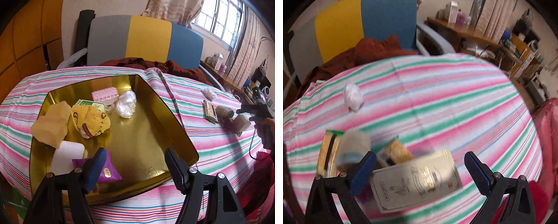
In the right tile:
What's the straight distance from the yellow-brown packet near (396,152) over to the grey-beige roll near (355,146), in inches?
Roughly 2.5 inches in a straight line.
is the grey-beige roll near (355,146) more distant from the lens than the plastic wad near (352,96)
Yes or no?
no
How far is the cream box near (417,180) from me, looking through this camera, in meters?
Looks like 0.096 meters.
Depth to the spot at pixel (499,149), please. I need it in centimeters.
Maybe 18.7 centimeters.
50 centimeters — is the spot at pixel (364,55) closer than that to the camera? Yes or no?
yes
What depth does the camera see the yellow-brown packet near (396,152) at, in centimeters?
15.7 centimeters.
